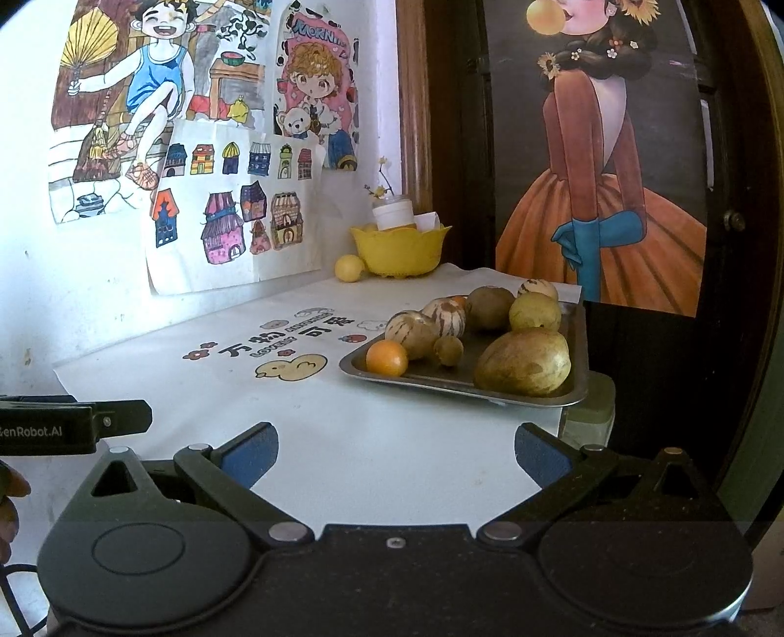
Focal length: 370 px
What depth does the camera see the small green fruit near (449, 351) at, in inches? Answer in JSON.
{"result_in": 12.6}
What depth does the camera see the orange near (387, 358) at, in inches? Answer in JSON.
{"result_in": 11.7}
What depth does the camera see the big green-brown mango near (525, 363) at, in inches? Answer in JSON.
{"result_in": 9.3}
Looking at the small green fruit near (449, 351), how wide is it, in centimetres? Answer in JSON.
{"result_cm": 2.6}
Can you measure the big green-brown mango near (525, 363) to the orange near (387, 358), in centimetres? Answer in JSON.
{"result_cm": 11.1}
